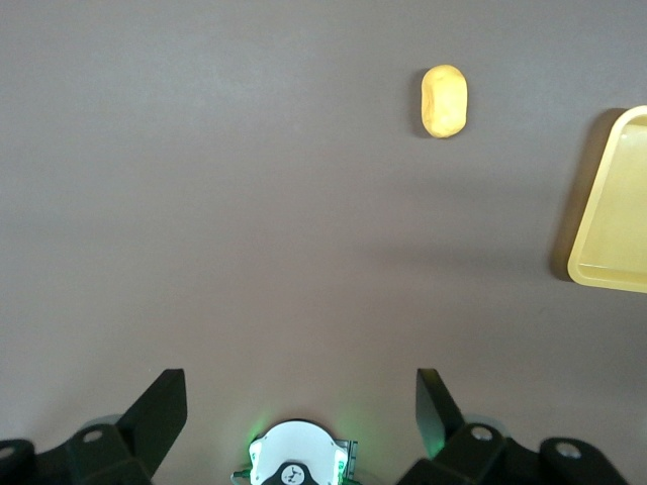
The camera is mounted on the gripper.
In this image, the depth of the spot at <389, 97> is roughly 55.6 centimeters.
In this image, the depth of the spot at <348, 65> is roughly 54.7 centimeters.
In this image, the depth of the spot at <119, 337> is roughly 69.8 centimeters.
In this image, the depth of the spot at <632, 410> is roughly 67.0 centimeters.
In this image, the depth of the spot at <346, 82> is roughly 55.4 centimeters.
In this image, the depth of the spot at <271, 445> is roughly 70.9 centimeters.
